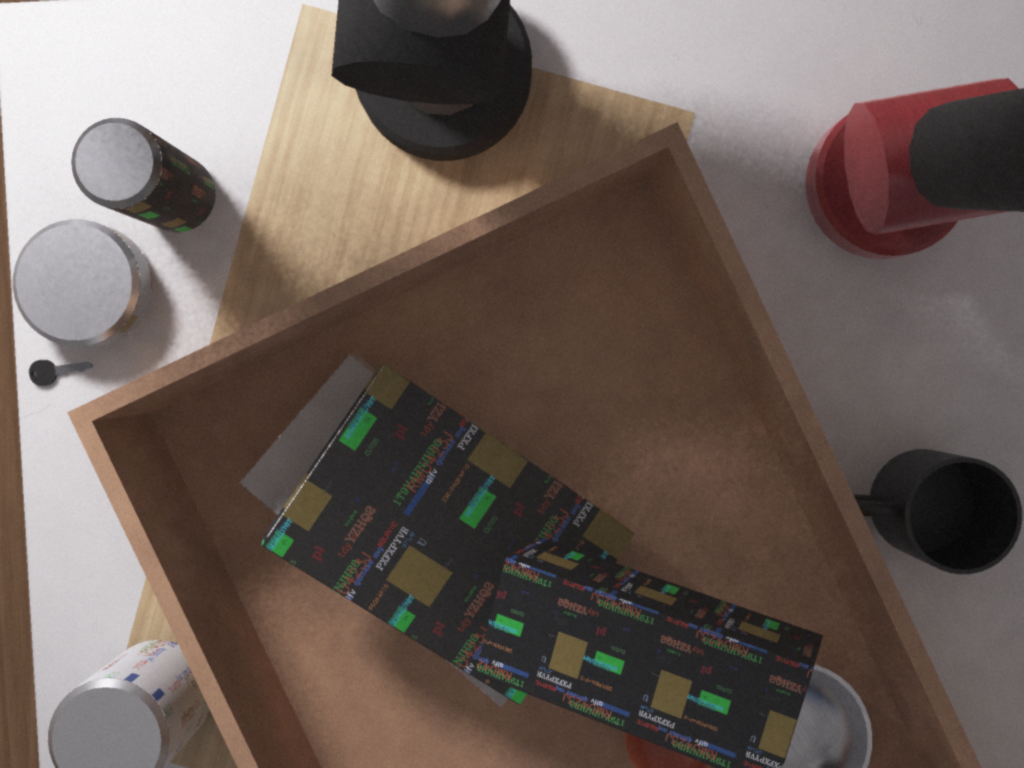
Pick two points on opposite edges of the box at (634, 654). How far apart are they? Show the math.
Real size: about 17.9 cm
Opposite edges: (493, 605), (799, 711)
Apparent size = sqrt((799 - 493)^2 + (711 - 605)^2) = 324 px
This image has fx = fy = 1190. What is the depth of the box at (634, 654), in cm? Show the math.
Depth = focal length * real size / apparent size = 1190 * 17.9 / 324 = 65.7 cm
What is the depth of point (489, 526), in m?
0.750
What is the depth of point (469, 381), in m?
0.822
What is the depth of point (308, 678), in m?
0.825
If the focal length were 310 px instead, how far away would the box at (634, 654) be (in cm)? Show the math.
Depth = focal length * real size / apparent size = 310 * 17.9 / 324 = 17.1 cm
